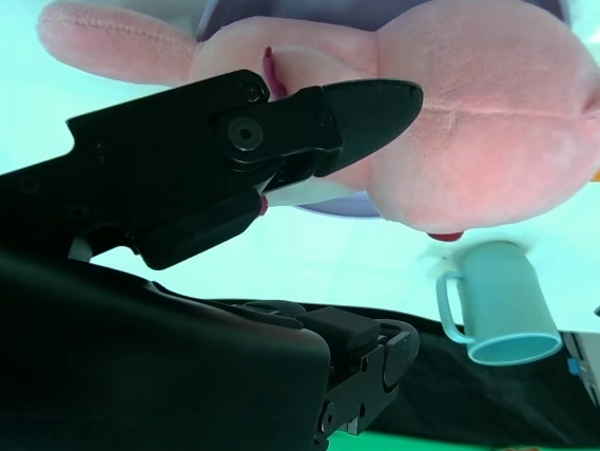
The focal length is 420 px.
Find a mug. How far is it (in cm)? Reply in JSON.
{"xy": [509, 326], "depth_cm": 33.7}
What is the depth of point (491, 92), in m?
0.14
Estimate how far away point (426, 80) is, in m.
0.15
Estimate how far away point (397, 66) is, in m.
0.16
